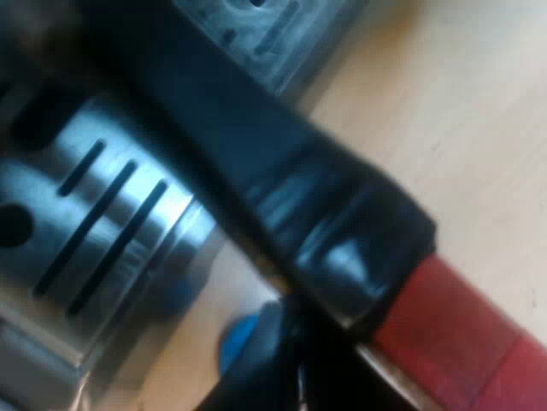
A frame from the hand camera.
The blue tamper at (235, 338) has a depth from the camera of 270 millimeters.
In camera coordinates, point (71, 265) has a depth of 215 millimeters.
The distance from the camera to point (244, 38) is 246 millimeters.
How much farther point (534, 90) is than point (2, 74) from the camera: 106 millimeters.
